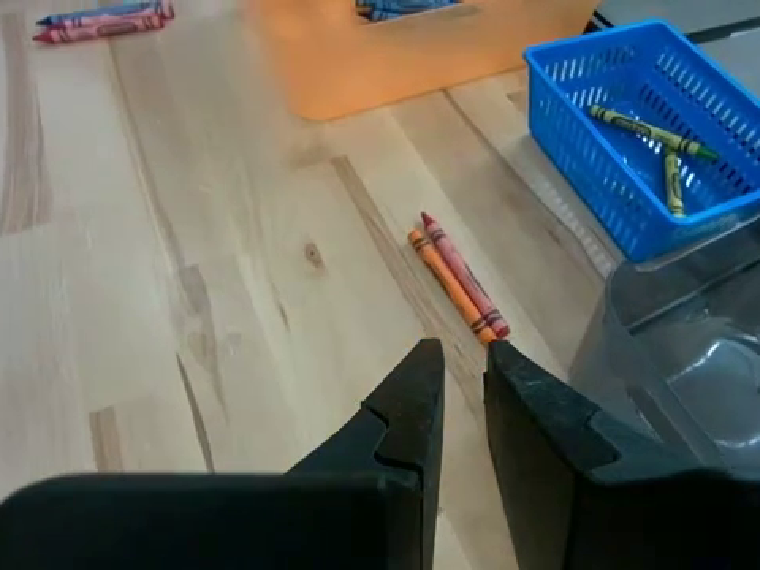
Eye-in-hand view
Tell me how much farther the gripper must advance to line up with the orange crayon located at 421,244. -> 188 millimetres
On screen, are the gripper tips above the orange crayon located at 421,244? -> No
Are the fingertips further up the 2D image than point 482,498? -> Yes
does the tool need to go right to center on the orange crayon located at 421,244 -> No
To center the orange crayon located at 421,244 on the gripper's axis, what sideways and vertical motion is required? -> 13 millimetres left, 29 millimetres down
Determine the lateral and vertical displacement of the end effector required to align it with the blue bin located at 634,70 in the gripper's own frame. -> 137 millimetres right, 67 millimetres up
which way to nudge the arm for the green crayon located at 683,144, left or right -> Right
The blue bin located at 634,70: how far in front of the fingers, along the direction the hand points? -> 296 millimetres
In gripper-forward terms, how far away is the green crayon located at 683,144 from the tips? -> 249 millimetres
